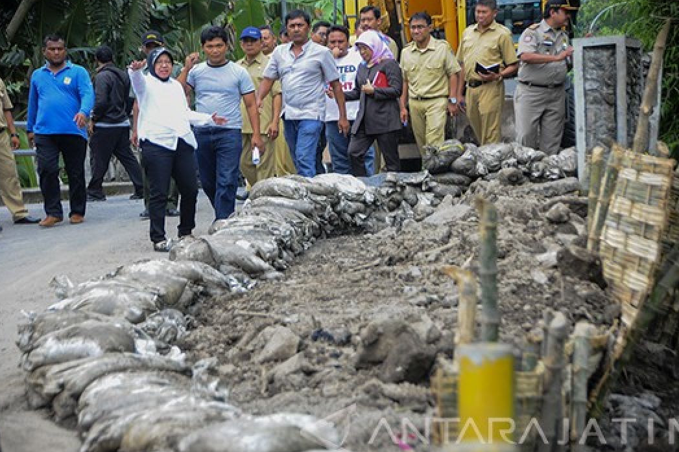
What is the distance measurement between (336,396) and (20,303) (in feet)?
10.7

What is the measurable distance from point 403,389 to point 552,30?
680cm

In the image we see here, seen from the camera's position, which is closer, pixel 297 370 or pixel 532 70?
pixel 297 370

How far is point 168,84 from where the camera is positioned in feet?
25.2

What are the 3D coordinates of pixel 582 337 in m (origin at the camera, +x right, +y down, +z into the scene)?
(0.86, 0.39, 3.30)

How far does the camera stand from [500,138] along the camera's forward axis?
36.5ft

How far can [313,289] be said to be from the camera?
19.5 ft

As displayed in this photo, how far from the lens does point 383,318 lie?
4.33 meters

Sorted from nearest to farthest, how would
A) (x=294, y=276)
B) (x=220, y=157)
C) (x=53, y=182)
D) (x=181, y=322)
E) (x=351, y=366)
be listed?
(x=351, y=366), (x=181, y=322), (x=294, y=276), (x=220, y=157), (x=53, y=182)

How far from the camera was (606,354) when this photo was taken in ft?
12.7

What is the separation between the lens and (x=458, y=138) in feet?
40.0

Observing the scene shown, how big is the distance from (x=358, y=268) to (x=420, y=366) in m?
2.73

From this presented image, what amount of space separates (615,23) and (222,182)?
25.3ft

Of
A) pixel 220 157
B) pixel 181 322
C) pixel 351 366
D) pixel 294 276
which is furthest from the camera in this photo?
pixel 220 157

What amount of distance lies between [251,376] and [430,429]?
1.26m

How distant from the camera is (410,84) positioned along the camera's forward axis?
33.6ft

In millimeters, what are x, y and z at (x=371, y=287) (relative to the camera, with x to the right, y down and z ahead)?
(204, 386, 5853)

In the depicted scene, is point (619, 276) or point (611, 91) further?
point (611, 91)

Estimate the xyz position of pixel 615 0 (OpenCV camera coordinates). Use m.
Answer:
(2.14, -1.74, 7.18)

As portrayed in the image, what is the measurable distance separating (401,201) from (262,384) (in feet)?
16.9

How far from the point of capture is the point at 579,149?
7.01 m

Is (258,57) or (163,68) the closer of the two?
(163,68)

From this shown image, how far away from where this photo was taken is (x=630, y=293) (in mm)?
4174
